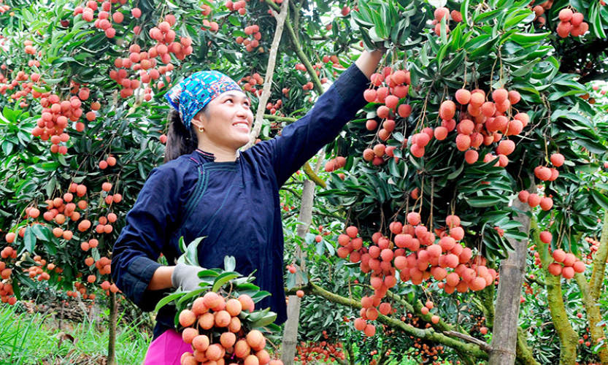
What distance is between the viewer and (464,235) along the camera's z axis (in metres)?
1.48

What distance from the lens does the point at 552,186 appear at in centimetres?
151

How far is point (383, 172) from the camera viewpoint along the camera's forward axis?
1517mm

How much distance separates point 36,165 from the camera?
2.51 m

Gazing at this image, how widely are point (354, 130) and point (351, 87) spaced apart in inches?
6.1

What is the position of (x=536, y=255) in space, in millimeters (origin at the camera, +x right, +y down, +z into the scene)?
(1694, 534, 3742)

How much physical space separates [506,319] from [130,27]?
2021mm

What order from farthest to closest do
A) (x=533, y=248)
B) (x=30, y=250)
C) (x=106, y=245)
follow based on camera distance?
(x=533, y=248), (x=106, y=245), (x=30, y=250)

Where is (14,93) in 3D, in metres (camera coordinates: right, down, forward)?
(-1.94, -0.60, 3.45)

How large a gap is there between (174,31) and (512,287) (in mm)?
1788

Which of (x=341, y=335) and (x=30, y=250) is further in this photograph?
(x=341, y=335)

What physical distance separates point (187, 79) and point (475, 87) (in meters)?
0.99

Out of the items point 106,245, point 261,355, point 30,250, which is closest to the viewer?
point 261,355

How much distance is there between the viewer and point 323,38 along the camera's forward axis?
329 centimetres

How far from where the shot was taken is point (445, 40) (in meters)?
1.23

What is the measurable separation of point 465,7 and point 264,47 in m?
2.02

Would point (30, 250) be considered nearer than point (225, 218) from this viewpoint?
No

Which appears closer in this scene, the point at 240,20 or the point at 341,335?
the point at 240,20

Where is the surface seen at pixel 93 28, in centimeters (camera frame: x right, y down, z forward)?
(-96, -70, 235)

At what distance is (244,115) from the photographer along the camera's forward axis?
1668mm

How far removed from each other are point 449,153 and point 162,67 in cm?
172

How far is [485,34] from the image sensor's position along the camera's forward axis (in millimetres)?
1168

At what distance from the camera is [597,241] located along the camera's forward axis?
4.02 metres
